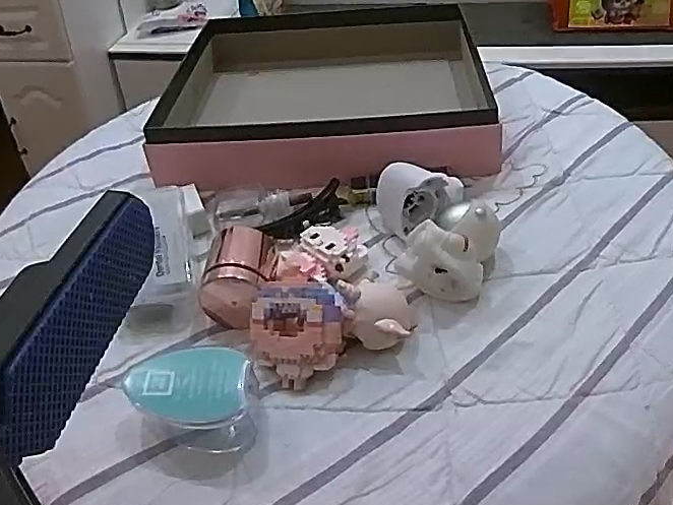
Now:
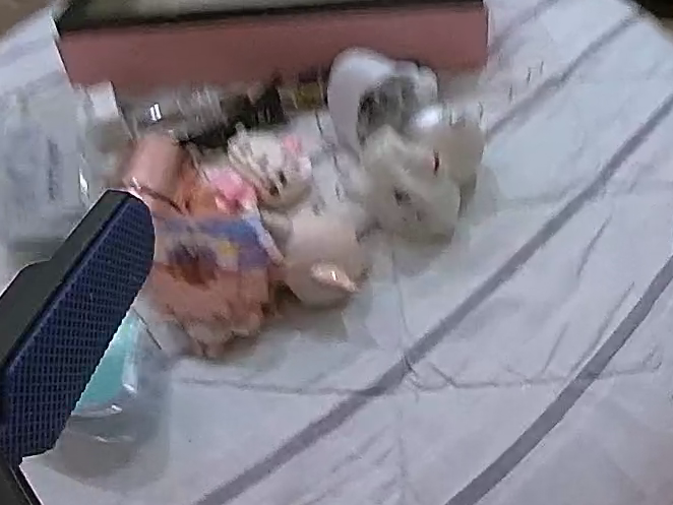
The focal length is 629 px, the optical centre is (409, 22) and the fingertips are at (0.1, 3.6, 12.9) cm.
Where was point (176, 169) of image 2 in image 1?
[260, 250]
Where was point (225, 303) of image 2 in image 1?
[311, 347]
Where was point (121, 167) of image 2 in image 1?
[217, 251]
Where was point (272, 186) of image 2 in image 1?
[338, 263]
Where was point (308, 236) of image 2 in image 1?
[372, 297]
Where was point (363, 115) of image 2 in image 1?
[406, 212]
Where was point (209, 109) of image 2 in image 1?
[281, 205]
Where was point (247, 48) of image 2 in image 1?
[305, 156]
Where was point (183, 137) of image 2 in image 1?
[261, 226]
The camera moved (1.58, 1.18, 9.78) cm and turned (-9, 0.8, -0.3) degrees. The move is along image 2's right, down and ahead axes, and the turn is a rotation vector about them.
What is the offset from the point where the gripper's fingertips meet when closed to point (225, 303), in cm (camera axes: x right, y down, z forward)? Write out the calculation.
Match in image 1: (311, 347)
Lens distortion: too large to triangulate
Depth by eye ≈ 22.4 cm
Right of the camera ≈ -7.3 cm
Down from the camera ≈ 11.2 cm
Offset = (right, down, depth) - fingertips = (-7.3, 11.2, 22.4) - (0.1, 3.6, 12.9) = (-7.4, 7.6, 9.5) cm
Is that point where the fingertips would close? no
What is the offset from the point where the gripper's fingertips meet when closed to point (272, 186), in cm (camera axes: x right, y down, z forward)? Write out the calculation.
Match in image 1: (338, 263)
Lens distortion: large, but it mostly cancels out here
With the camera's turn undone = (338, 263) rotated by (9, -0.8, 0.3) degrees = (332, 155)
Shift in x = 332 - 272 = 60 px
Pixels from centre = 332 - 409 = -77 px
Depth = (focal length · move right - pixels from centre · move ahead) / shift = (629 · 1.58 - (-77) · 9.78) / 60 = (993.82 - (-753.06)) / 60 = 1746.88 / 60 = 29.1 cm
Right of the camera ≈ -6.6 cm
Down from the camera ≈ 7.9 cm
Offset = (right, down, depth) - fingertips = (-6.6, 7.9, 29.1) - (0.1, 3.6, 12.9) = (-6.7, 4.3, 16.2) cm
Is that point where the fingertips would close? no
